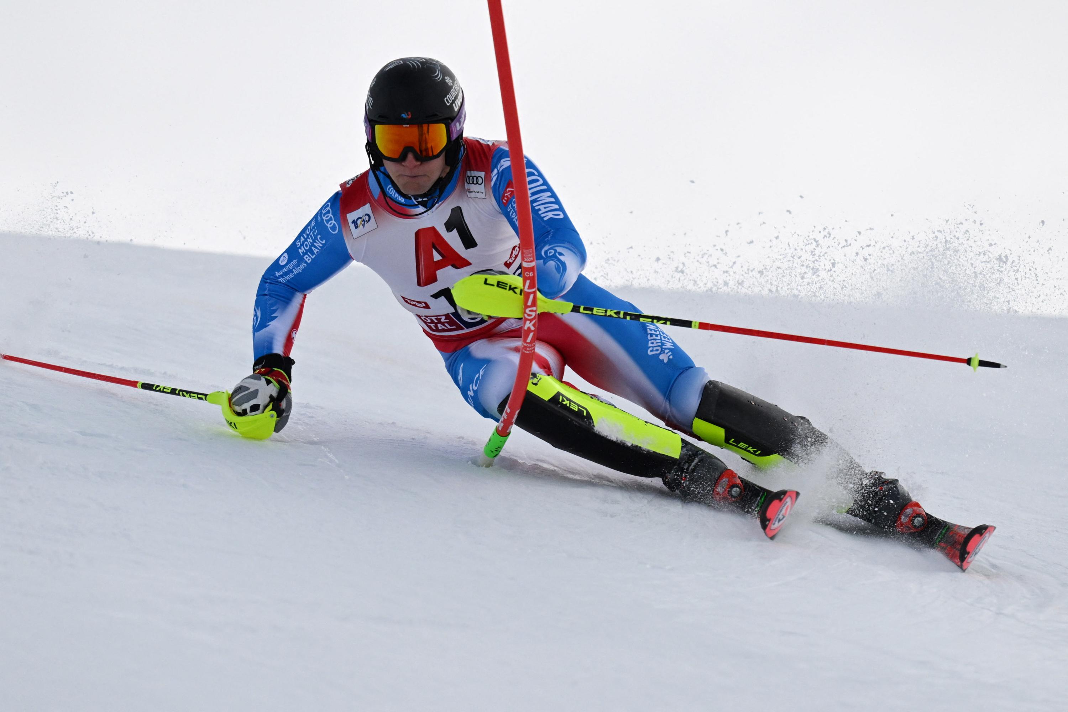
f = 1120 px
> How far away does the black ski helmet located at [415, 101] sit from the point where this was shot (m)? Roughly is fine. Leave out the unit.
2.5
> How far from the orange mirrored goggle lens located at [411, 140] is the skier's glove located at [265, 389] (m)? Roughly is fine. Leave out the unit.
0.7
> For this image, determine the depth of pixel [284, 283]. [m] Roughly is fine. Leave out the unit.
2.8
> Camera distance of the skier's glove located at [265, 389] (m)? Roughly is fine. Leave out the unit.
2.6
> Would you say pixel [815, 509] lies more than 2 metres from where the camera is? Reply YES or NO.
YES.
